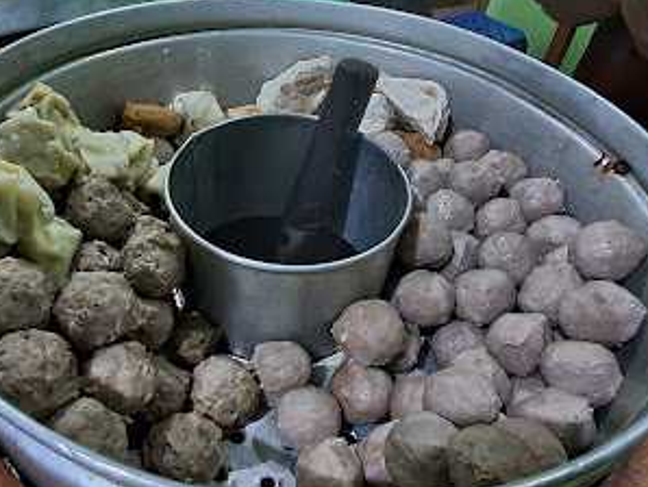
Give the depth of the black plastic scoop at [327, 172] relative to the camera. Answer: Roughly 0.412 meters.
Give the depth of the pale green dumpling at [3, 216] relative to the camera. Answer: Roughly 0.344 meters.
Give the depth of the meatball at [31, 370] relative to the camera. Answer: Roughly 0.314 meters.
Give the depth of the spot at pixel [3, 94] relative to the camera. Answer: Roughly 0.430 meters.
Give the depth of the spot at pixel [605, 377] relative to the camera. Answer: Roughly 0.366 meters.
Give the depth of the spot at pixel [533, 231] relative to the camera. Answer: Roughly 0.444 meters.
